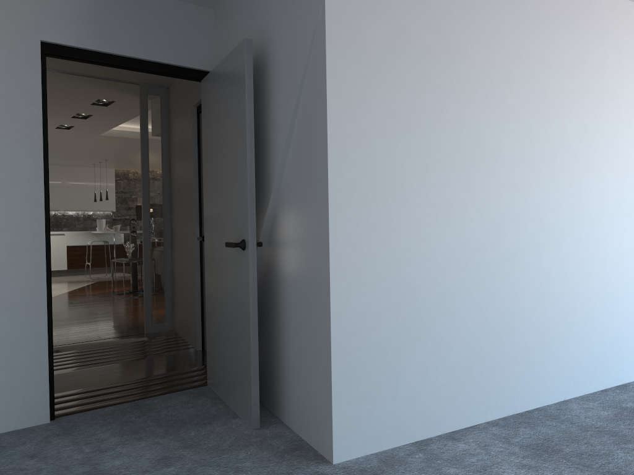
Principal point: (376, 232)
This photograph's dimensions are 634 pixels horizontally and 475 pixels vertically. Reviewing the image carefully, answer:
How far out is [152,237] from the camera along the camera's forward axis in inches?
217

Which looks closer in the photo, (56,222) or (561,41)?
(561,41)

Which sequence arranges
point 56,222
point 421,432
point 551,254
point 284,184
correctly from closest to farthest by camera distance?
point 421,432 → point 284,184 → point 551,254 → point 56,222

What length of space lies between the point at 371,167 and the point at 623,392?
2.18 m

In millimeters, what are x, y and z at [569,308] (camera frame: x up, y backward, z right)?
(-459, -3252, 1148)

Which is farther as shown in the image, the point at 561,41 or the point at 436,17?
the point at 561,41

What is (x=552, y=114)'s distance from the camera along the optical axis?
3.17 metres

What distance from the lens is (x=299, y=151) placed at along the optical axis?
2670 millimetres

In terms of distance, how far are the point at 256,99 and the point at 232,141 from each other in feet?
0.88

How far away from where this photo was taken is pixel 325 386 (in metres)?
2.47

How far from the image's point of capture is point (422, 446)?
8.52ft

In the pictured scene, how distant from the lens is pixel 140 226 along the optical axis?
45.5 feet

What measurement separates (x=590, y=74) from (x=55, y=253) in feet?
39.9

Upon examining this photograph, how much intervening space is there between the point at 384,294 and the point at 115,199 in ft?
41.9

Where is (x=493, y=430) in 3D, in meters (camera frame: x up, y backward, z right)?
(-1.01, -2.78, 0.60)

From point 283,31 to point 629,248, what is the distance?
8.35ft

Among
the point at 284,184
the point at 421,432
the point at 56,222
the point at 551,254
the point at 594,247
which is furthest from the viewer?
the point at 56,222

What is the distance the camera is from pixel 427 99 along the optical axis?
268cm

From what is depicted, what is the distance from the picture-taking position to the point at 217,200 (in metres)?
3.32

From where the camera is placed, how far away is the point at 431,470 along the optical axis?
2.34 metres

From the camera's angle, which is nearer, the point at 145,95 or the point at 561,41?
the point at 561,41

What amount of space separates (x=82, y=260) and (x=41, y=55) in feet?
35.1

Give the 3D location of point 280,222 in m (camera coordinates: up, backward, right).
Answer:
(0.05, -2.92, -0.52)
